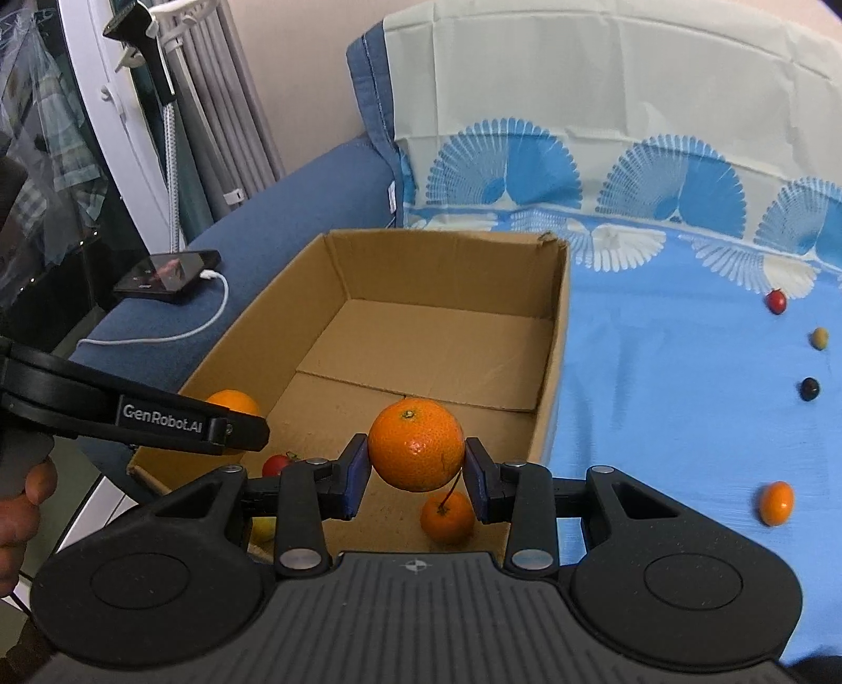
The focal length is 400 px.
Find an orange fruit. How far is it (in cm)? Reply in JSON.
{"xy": [416, 440], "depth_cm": 12.6}
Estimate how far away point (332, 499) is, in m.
0.092
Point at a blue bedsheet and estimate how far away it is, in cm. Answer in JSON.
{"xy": [682, 376], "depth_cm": 34.7}
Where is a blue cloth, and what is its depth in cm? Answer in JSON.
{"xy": [343, 188], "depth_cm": 55.2}
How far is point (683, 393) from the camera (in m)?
0.333
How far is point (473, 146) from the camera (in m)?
0.583
